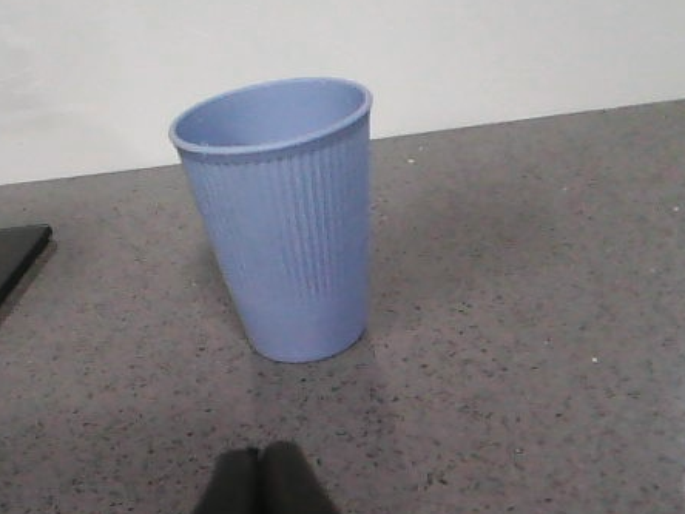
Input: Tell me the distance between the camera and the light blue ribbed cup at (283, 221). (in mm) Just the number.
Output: 283
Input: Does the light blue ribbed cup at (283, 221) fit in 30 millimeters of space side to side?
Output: No.
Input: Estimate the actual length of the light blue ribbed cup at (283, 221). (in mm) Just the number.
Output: 122
